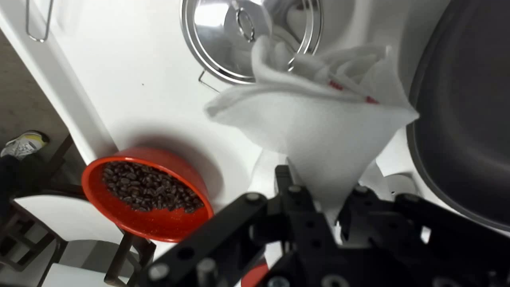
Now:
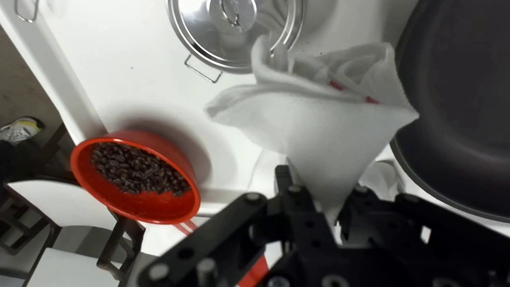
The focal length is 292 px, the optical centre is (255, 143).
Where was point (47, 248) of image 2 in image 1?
[53, 264]
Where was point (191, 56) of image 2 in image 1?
[204, 72]
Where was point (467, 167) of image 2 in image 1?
[492, 178]
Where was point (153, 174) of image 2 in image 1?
[165, 191]
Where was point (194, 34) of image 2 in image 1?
[208, 49]
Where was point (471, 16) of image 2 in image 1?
[494, 24]
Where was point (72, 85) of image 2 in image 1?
[82, 103]
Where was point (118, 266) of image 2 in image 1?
[125, 281]
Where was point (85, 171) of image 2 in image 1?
[96, 189]
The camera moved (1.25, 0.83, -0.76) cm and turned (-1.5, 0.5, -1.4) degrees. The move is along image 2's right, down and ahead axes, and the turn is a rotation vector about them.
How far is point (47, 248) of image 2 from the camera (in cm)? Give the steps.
Same point in image 1: (53, 264)
Lens distortion: small
Without the rotation = (53, 264) rotated by (1.5, -0.5, 1.4) degrees = (49, 251)
Parallax in y = 251 − 248 = 3 px, too small to triangulate
Depth ≈ 144.0 cm
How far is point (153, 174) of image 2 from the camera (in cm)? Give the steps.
Same point in image 1: (165, 191)
Lens distortion: small
Without the rotation = (165, 191) rotated by (1.5, -0.5, 1.4) degrees = (162, 181)
Parallax in x = 162 − 153 = 9 px, too small to triangulate
Depth ≈ 39.4 cm
